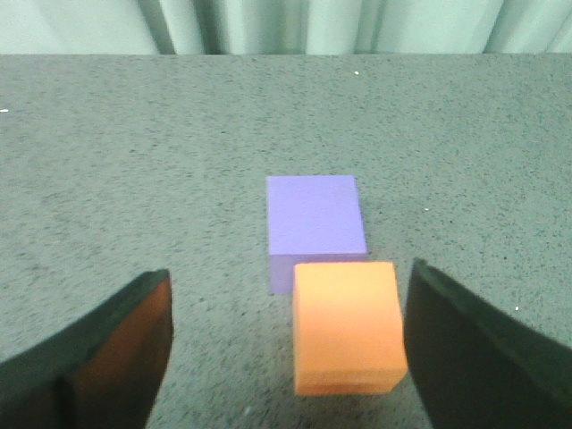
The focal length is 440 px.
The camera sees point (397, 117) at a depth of 41.8 centimeters.
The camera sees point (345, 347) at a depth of 23.5 centimeters.
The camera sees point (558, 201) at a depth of 36.4 centimeters.
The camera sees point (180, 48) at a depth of 46.9 centimeters.
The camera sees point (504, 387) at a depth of 7.3 centimeters.
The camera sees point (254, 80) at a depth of 44.7 centimeters.
